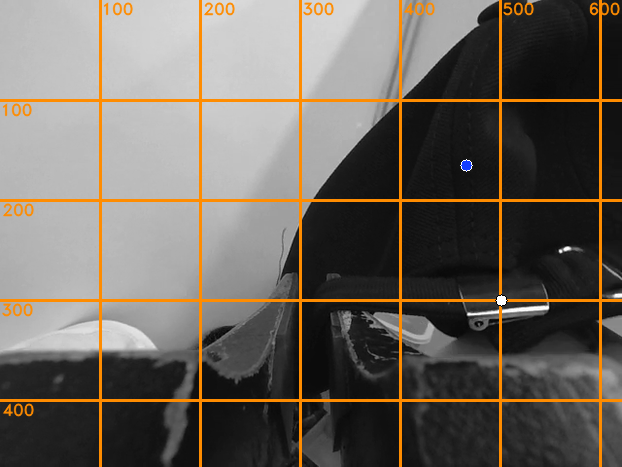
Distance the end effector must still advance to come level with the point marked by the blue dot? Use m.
0.013 metres.
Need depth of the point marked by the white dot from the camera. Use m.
0.118 metres.
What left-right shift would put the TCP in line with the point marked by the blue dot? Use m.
0.051 metres to the right.
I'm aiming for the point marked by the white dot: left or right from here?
Right.
